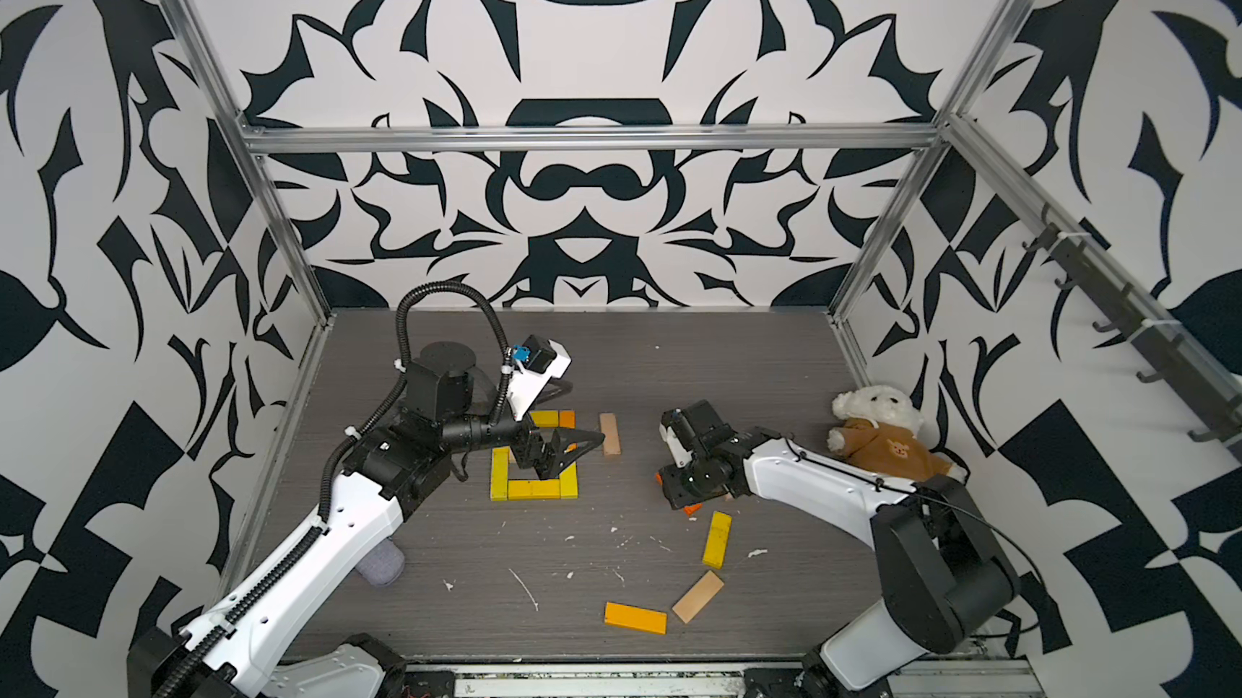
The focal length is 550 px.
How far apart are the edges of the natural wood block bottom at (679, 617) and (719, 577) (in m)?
0.089
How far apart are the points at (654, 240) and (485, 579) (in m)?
0.732
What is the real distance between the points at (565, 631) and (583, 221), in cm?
74.8
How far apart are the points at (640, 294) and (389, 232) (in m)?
0.556
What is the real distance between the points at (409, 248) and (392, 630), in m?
0.723
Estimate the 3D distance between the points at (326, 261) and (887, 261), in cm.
116.8
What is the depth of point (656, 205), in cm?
107.5
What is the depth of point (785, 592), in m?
0.855
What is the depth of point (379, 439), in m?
0.538
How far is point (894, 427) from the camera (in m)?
0.951
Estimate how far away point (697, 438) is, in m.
0.731
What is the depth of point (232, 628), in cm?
40.7
